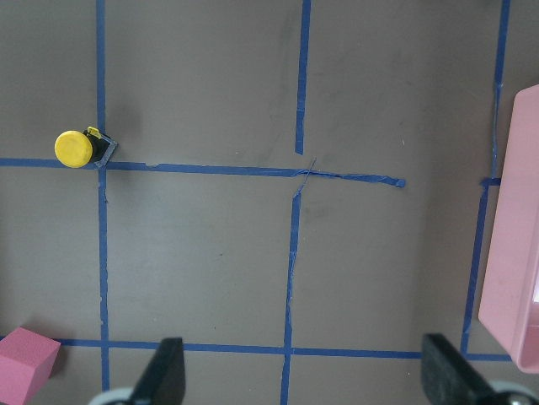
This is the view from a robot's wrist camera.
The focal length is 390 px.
Quick one: gripper-relative move to the yellow cap at (x=73, y=149), all three components?
left 21.7 centimetres, then up 8.8 centimetres, then forward 25.0 centimetres
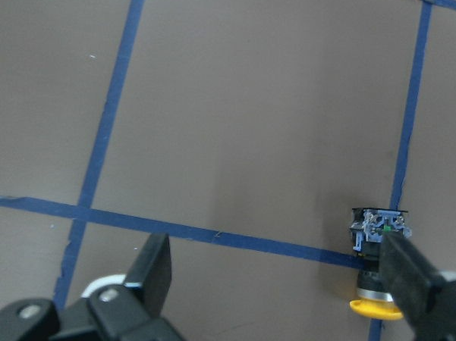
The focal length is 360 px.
Quick one: gripper-relative move to the yellow cap at (x=380, y=310), all three components?
right 8.2 centimetres, then down 9.1 centimetres, then forward 8.3 centimetres
